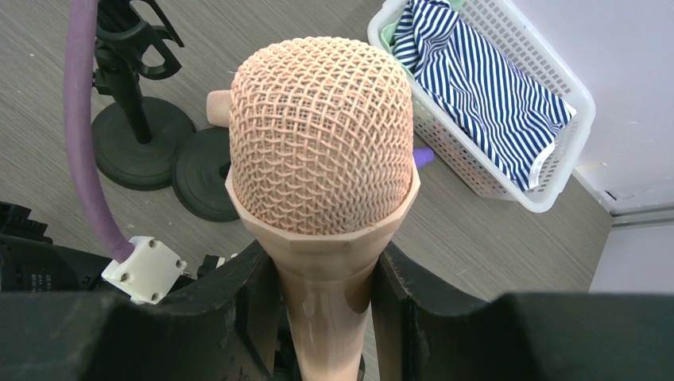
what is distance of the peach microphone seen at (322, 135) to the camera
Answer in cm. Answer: 8 cm
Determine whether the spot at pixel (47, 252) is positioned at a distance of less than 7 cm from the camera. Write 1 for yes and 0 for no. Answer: 0
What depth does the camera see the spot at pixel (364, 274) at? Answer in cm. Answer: 10 cm
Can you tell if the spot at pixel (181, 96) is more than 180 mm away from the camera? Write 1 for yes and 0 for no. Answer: 1
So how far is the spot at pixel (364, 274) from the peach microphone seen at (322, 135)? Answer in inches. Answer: 2 in
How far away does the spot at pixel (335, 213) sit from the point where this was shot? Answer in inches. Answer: 3 in
